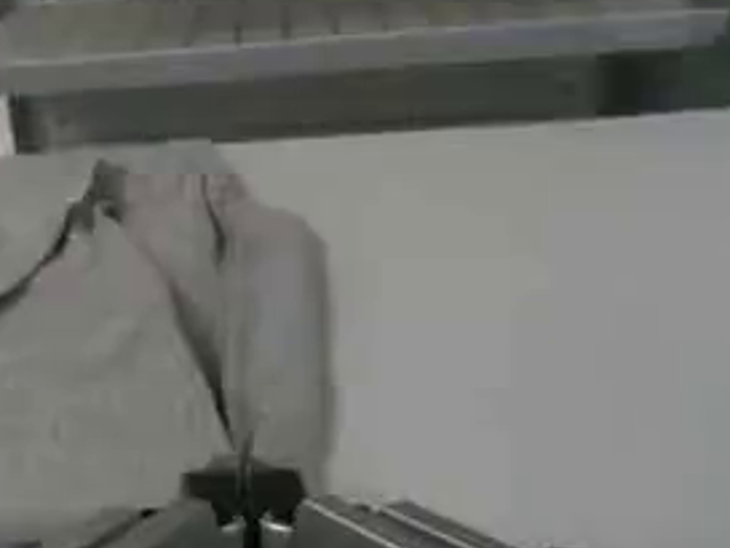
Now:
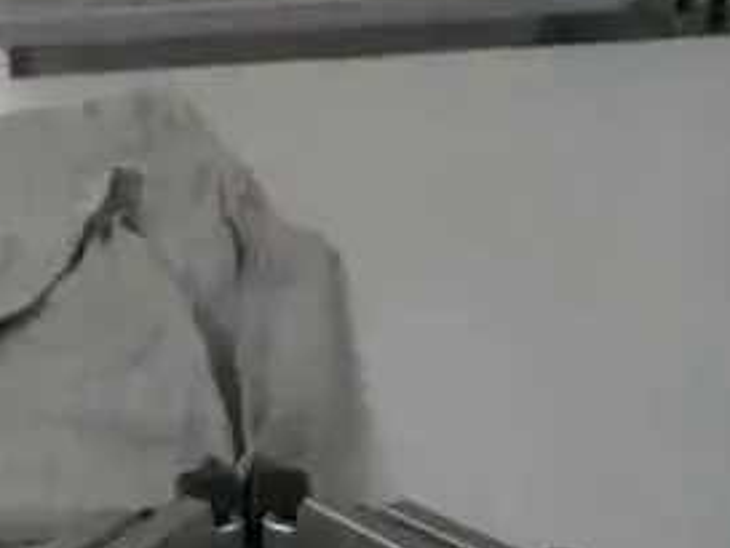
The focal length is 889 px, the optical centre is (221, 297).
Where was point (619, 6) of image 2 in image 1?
[709, 41]
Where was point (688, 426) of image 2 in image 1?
out of view
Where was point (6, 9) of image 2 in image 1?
out of view
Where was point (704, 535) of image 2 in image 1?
out of view
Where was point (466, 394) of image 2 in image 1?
out of view
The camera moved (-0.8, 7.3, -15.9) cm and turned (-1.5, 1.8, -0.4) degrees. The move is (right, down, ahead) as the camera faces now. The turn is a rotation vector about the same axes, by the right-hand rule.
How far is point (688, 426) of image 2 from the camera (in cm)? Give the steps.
Match in image 1: out of view, so can't triangulate
Depth ~ 26.9 cm
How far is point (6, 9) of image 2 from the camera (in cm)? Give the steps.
Match in image 1: out of view, so can't triangulate
Depth ~ 121.3 cm
